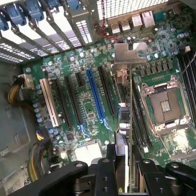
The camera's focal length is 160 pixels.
Comparing the spot at 9,100 with the spot at 29,105, the object at greater depth is the spot at 29,105.
Comparing the spot at 166,52 with the spot at 73,174, the object at greater depth is the spot at 166,52.
Comparing the spot at 103,126 with the spot at 146,13, the object at greater depth is the spot at 103,126.
Looking through the camera, the motherboard seen at 86,104 is about 29.3 centimetres away.
Relative to the camera, the spot at 97,149 sits at a depth of 29.1 centimetres.
The actual distance between the spot at 73,174 and the motherboard seen at 86,104 is close to 20.3 centimetres.
The direct distance between the spot at 103,126 and the spot at 146,13 works out to 20.3 centimetres.
